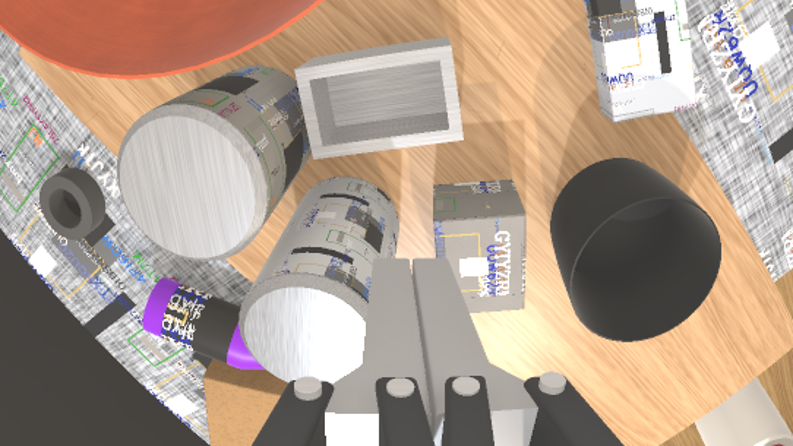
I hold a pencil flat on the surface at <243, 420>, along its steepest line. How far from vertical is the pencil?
approx. 90 degrees
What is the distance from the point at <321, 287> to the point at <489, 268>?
approx. 10.8 cm
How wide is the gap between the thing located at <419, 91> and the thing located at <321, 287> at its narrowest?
approx. 2.5 cm
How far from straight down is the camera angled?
approx. 26 degrees
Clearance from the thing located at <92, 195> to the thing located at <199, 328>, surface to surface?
approx. 6.4 cm
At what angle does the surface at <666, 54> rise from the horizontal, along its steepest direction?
approx. 0 degrees
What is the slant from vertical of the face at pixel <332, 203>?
approx. 0 degrees
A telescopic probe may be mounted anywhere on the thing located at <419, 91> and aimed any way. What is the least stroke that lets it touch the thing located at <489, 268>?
approx. 4.0 cm
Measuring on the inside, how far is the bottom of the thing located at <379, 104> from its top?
approx. 3.8 cm
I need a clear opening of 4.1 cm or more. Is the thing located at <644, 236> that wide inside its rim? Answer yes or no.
yes
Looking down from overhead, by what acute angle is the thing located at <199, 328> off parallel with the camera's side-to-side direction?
approx. 19 degrees
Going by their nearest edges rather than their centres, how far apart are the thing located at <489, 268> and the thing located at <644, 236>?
approx. 2.1 cm
